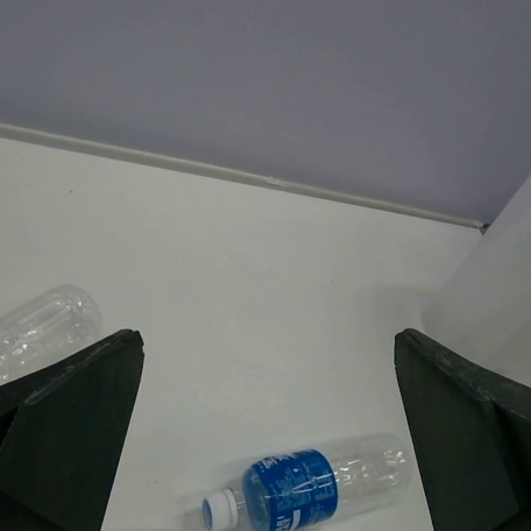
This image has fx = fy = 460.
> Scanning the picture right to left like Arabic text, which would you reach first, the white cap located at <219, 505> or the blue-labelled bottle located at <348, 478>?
the blue-labelled bottle
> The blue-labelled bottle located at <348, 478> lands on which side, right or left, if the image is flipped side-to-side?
left
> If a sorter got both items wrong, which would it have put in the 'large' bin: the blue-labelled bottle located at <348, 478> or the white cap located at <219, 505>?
the white cap
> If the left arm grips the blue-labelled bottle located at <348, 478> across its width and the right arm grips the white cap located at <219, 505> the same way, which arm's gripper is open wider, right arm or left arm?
left arm
